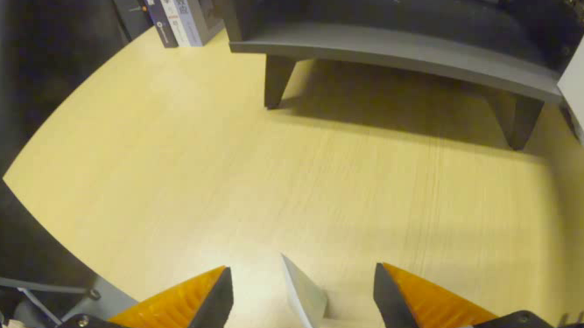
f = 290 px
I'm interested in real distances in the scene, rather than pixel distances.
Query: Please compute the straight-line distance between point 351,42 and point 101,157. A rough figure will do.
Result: Roughly 37 centimetres in a straight line.
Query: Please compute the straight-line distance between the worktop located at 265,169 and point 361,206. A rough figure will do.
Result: Roughly 11 centimetres in a straight line.
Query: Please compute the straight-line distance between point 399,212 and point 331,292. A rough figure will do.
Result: Roughly 11 centimetres in a straight line.
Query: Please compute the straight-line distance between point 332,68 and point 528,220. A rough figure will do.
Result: Roughly 35 centimetres in a straight line.
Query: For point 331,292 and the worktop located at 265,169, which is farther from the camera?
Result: The worktop located at 265,169, by depth.
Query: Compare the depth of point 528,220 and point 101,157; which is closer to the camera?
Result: Point 528,220, I think.
